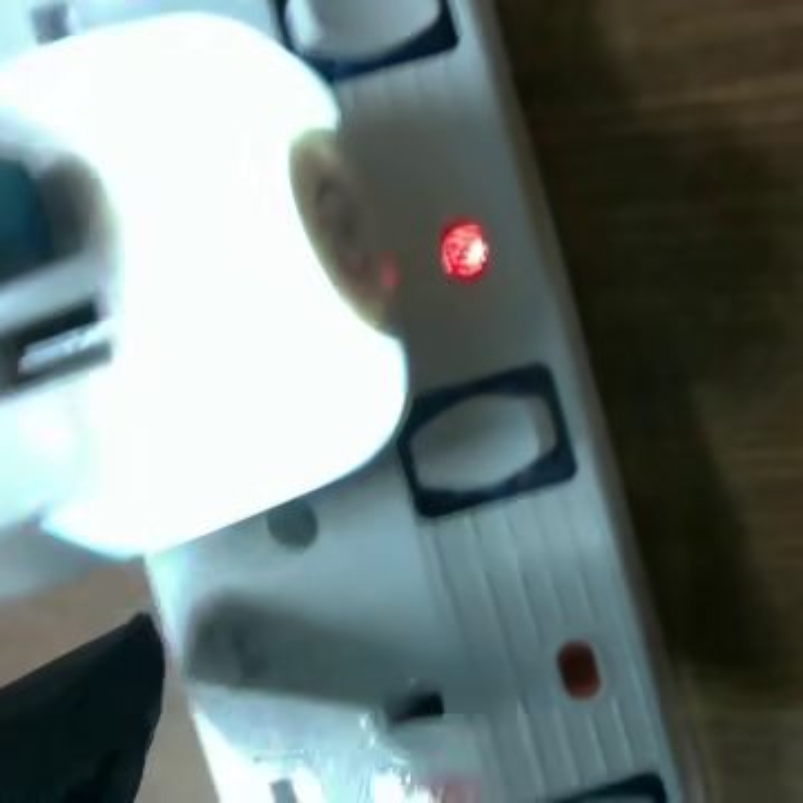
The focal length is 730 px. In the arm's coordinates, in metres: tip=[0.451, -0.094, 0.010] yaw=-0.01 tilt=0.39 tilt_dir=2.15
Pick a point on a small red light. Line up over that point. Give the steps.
Small red light: pixel (467, 250)
Spot straight below the gripper: (508, 665)
Error right in the image ~ -0.005 m
Error up in the image ~ 0.053 m
Image right, in the arm's axes = (cos(yaw), sin(yaw)) = (cos(-0.01), sin(-0.01)) = (1.000, -0.010)
Image up, in the arm's axes = (-sin(yaw), cos(yaw)) = (0.010, 1.000)
Move = error right * image right + error up * image up = -0.005 * (1.000, -0.010) + 0.053 * (0.010, 1.000) = (-0.004, 0.053) m
Target = tip + move = (0.451, -0.094) + (-0.004, 0.053) = (0.447, -0.041) m
Distance to move = sqrt((-0.004)**2 + 0.053**2) = 0.053 m
Lined up before moving (within 0.02 m)? 0.053 >= 0.02, so no
